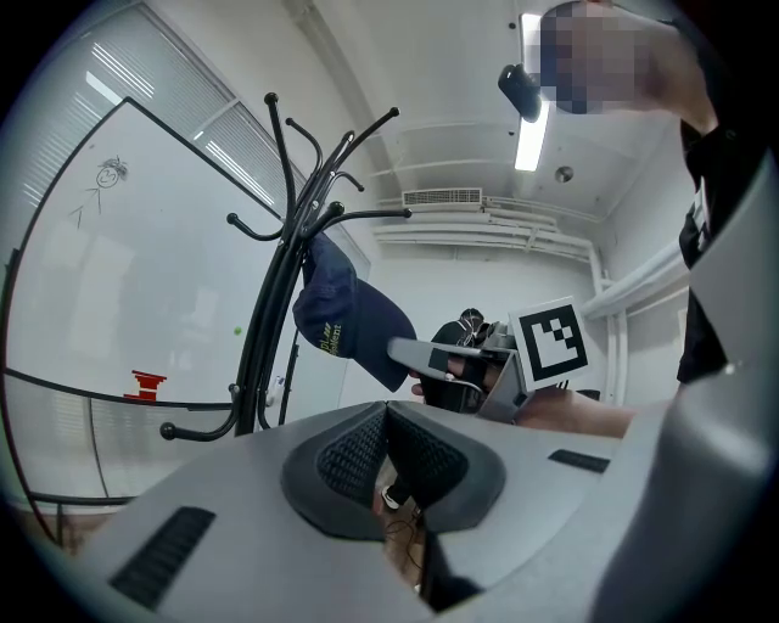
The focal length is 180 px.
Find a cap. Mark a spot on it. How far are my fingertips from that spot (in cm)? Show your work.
Where the fingertips would meet: pixel (400, 395), depth ≈ 11.0 cm
Cap: pixel (342, 314), depth ≈ 20.6 cm
Forward = object depth - fingertip depth = 20.6 - 11.0 = 9.6 cm
Right of the fingertips ≈ -5.9 cm
Down from the fingertips ≈ -4.9 cm
Distance = √(forward² + right² + down²) = √(9.6² + (-5.9)² + (-4.9)²) = 12.3 cm
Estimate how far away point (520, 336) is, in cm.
12.2
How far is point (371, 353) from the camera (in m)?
0.21
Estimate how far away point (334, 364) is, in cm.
196.9
